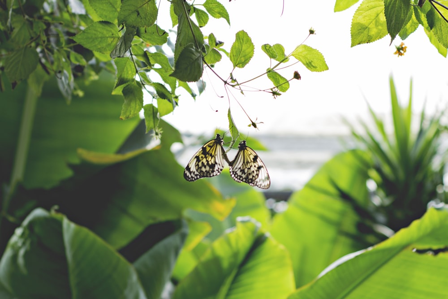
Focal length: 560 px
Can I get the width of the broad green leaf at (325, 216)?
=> ~23 cm
